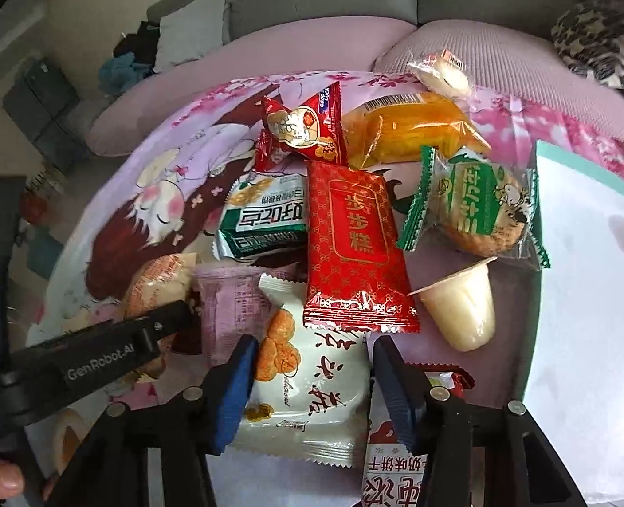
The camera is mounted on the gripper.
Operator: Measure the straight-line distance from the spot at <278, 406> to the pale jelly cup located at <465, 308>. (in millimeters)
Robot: 89 millimeters
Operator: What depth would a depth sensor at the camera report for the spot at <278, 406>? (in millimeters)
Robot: 91 millimeters
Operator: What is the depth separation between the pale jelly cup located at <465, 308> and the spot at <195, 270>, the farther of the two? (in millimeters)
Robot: 51 millimeters
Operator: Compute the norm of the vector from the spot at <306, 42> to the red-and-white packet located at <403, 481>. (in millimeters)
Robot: 715 millimeters
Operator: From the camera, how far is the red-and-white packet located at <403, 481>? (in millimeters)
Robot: 70 millimeters
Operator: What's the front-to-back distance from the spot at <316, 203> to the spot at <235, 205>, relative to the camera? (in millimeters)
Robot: 24 millimeters
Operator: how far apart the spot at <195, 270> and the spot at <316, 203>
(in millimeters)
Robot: 83 millimeters
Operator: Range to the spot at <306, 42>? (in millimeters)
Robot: 494 millimeters
